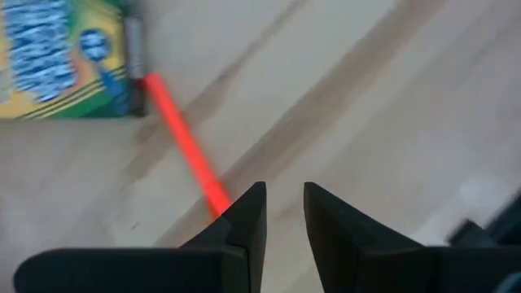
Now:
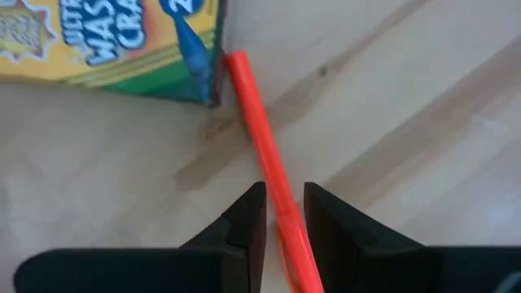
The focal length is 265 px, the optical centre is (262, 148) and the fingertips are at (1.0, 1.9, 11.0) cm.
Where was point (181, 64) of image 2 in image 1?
[104, 93]
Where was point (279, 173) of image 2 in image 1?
[200, 158]
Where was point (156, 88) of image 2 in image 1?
[89, 112]
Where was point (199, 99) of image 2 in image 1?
[123, 115]
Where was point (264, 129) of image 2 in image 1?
[180, 129]
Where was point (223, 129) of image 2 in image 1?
[153, 132]
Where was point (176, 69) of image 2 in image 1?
[101, 97]
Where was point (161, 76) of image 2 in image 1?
[91, 103]
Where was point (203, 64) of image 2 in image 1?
[120, 91]
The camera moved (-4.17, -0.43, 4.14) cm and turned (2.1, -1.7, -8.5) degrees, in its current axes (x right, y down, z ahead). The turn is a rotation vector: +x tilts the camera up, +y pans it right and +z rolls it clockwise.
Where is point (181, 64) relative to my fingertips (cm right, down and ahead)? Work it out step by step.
In image 1: (104, 93)
Lens distortion: small
With the camera's turn undone = (104, 93) rotated by (-2.1, 1.7, 8.5) degrees = (125, 82)
Shift in x = 125 - 181 = -56 px
Pixels from centre = 125 - 262 = -137 px
Depth = (focal length · move right - pixels from centre · move ahead) / shift = (265 · (-4.17) - (-137) · 4.14) / (-56) = (-1105.05 - (-567.18)) / (-56) = -537.87 / (-56) = 9.6 cm
Right of the camera = (x - centre x) · depth / focal length = (181 - 262) · 9.6 / 265 = -2.9 cm
Down from the camera = (y - centre y) · depth / focal length = (64 - 148) · 9.6 / 265 = -3.0 cm
From the fingertips = (right, down, depth) - fingertips = (-2.9, -3.0, 9.6) - (1.0, 1.9, 11.0) = (-3.9, -4.9, -1.4) cm
Would the fingertips close on that exact spot? no
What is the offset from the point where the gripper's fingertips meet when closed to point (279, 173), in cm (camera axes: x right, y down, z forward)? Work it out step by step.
In image 1: (200, 158)
Lens distortion: small
With the camera's turn undone = (200, 158) rotated by (-2.1, 1.7, 8.5) degrees = (207, 159)
Shift in x = 207 - 279 = -72 px
Pixels from centre = 207 - 262 = -55 px
Depth = (focal length · move right - pixels from centre · move ahead) / shift = (265 · (-4.17) - (-55) · 4.14) / (-72) = (-1105.05 - (-227.7)) / (-72) = -877.35 / (-72) = 12.2 cm
Right of the camera = (x - centre x) · depth / focal length = (279 - 262) · 12.2 / 265 = 0.8 cm
Down from the camera = (y - centre y) · depth / focal length = (173 - 148) · 12.2 / 265 = 1.2 cm
From the fingertips = (right, down, depth) - fingertips = (0.8, 1.2, 12.2) - (1.0, 1.9, 11.0) = (-0.2, -0.7, 1.2) cm
Would the fingertips close on that exact spot? maybe
